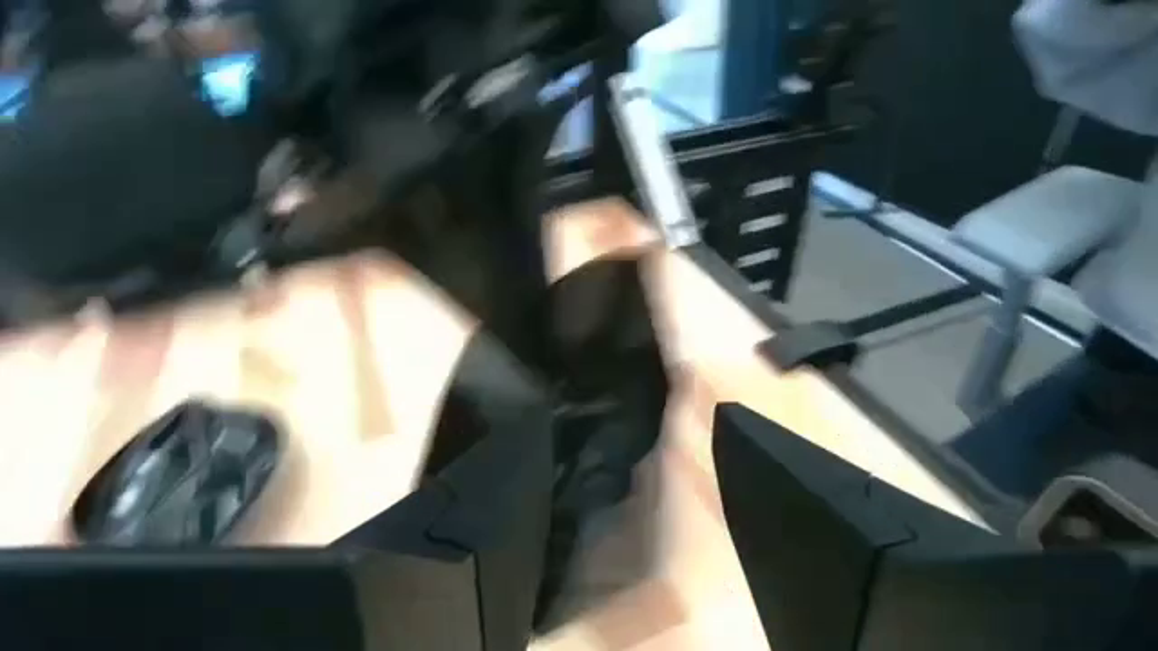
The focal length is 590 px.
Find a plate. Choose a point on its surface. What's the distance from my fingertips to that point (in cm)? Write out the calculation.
Where the fingertips would meet: at (637, 434), depth: about 11.0 cm
Plate: at (181, 472), depth: about 26.3 cm
Ahead = object depth - fingertip depth = 26.3 - 11.0 = 15.3 cm
Right of the fingertips: about -19.2 cm
Down from the fingertips: about 4.5 cm
Distance = sqrt(ahead^2 + right^2 + down^2) = sqrt(15.3^2 + (-19.2)^2 + 4.5^2) = 25.0 cm
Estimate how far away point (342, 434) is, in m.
0.317
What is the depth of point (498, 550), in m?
0.066
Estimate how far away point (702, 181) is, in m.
0.567
